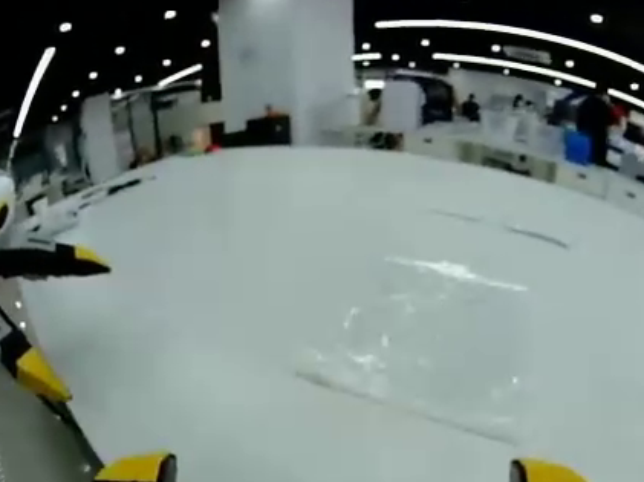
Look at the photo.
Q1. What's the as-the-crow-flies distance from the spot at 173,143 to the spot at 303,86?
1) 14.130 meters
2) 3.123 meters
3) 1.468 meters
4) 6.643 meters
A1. 2)

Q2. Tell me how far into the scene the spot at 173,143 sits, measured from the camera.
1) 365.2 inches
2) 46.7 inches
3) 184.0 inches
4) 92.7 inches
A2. 3)

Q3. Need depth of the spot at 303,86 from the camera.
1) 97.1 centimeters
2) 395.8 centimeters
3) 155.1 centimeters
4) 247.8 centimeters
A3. 4)

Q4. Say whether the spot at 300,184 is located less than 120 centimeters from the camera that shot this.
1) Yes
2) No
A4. 1)

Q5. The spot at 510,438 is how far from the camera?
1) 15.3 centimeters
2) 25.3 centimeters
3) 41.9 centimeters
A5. 1)

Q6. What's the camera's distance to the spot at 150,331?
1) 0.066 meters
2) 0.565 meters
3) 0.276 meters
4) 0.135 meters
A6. 3)

